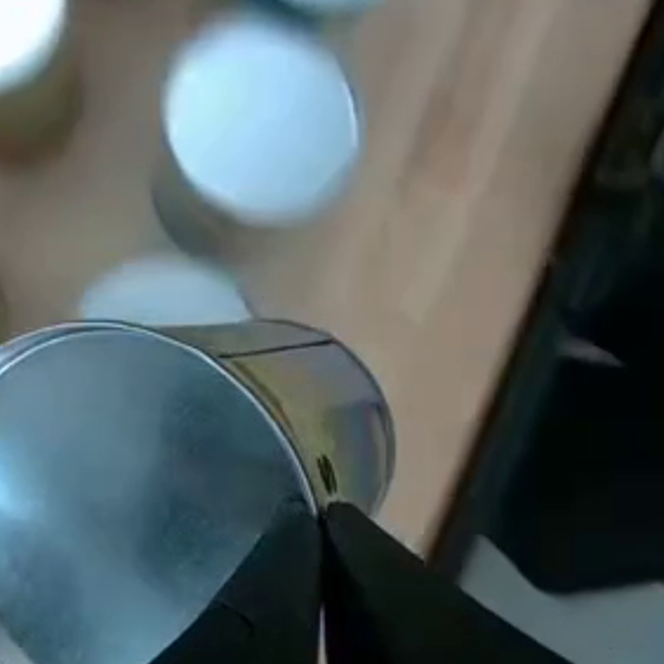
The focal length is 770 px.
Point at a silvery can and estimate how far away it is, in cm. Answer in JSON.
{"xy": [260, 161], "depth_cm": 25.3}
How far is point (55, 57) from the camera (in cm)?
25.0
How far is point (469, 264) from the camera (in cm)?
41.4
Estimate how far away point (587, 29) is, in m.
0.419
